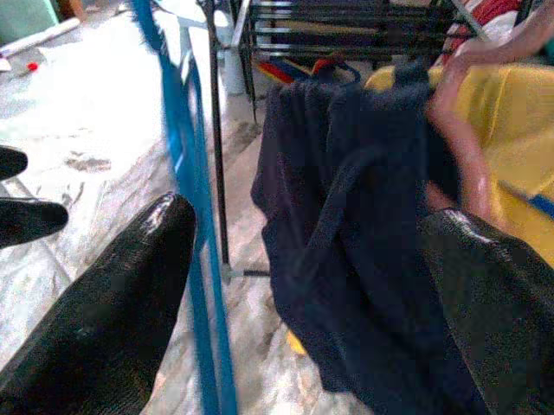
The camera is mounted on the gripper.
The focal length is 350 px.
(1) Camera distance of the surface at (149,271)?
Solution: 2.7 inches
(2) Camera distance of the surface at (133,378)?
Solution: 2.6 inches
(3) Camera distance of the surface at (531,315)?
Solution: 2.4 inches
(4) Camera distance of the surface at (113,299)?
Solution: 2.4 inches
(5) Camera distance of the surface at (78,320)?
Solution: 2.2 inches
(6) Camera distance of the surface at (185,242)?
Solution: 3.6 inches
